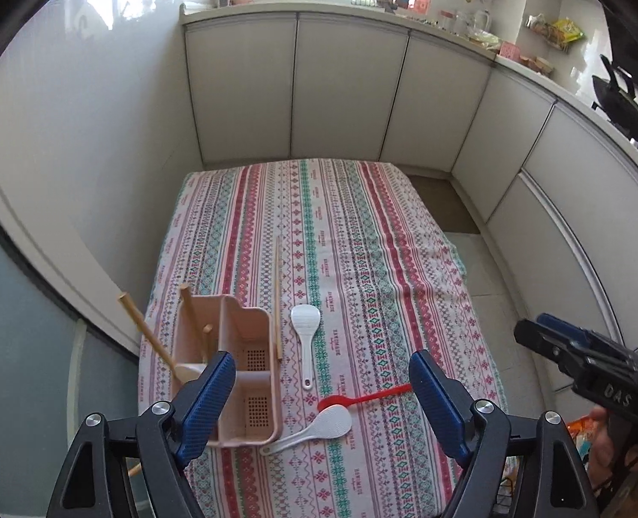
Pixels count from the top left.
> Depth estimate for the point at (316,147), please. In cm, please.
106.9
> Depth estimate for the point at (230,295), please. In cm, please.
26.1
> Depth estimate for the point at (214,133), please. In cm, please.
95.9
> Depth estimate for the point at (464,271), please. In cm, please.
48.0
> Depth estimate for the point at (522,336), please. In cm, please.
13.3
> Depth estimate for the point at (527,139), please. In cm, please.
65.1
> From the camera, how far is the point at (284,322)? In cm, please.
39.4
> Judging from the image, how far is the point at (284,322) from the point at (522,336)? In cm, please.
32.7
